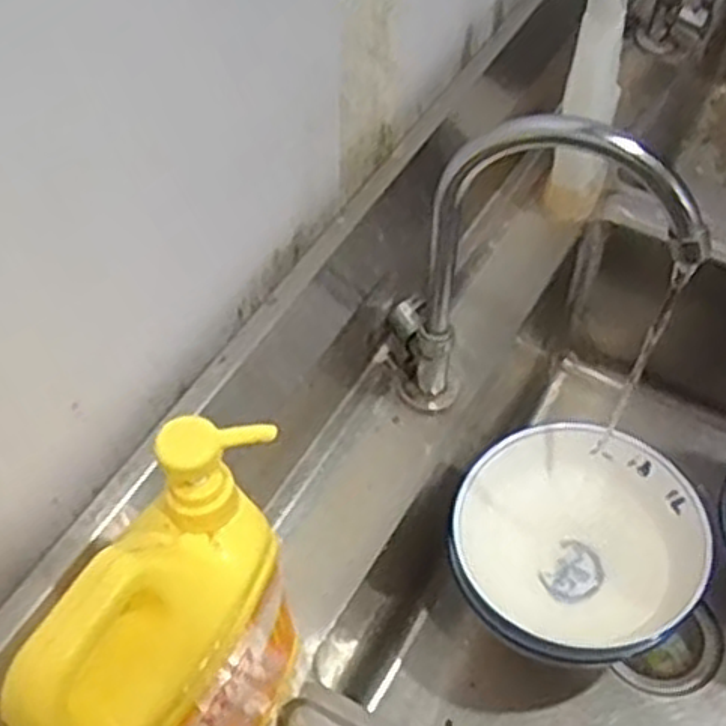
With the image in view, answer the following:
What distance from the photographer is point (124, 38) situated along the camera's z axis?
57.3cm

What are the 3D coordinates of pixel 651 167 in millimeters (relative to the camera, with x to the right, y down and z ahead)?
(161, -109, 541)

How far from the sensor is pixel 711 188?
1192 mm

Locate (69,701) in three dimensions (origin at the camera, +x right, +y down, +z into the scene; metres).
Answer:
(-0.121, 0.139, 0.402)

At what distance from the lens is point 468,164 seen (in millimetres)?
591

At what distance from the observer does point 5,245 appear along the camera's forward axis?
22.10 inches

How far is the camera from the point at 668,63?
3.345ft

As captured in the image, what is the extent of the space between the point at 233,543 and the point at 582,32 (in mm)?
518

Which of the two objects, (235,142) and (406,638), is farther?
(406,638)

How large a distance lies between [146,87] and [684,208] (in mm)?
322

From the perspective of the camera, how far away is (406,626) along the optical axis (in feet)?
2.756

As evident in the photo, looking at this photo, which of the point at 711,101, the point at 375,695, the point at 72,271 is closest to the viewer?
the point at 72,271

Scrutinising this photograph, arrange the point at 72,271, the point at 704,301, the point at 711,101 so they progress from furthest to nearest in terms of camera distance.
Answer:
the point at 711,101 → the point at 704,301 → the point at 72,271

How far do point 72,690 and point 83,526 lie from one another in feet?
0.449

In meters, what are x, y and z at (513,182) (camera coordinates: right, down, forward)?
(0.137, -0.164, 0.885)

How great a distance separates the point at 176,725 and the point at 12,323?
0.249m

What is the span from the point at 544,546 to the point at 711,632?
0.571 feet

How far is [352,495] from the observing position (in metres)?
0.701

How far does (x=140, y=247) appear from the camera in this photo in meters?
0.603

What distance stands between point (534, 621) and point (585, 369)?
30.6 cm

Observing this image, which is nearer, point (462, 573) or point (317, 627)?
point (317, 627)

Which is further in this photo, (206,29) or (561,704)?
(561,704)

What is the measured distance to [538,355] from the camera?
984 mm
